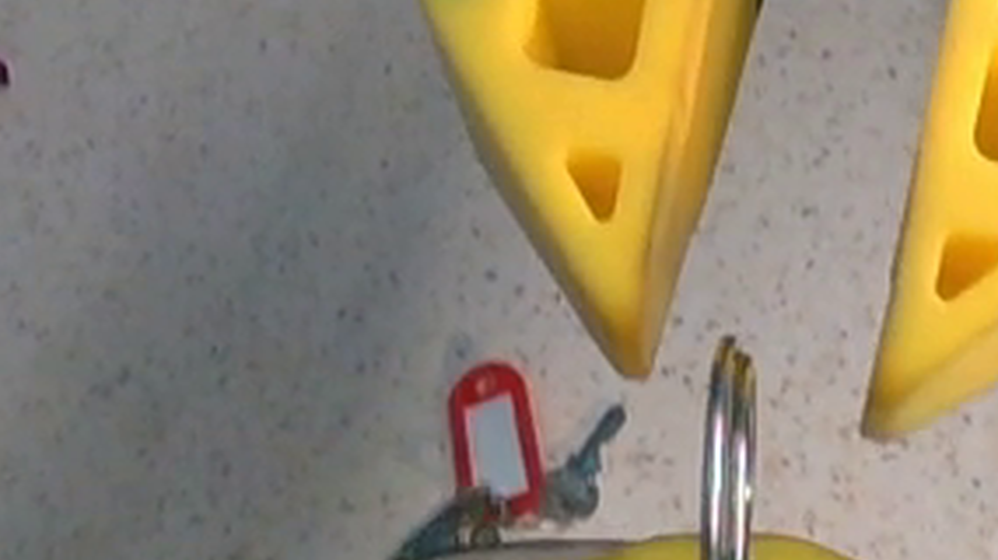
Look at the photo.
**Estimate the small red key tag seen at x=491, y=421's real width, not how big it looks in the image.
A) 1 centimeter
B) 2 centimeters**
B

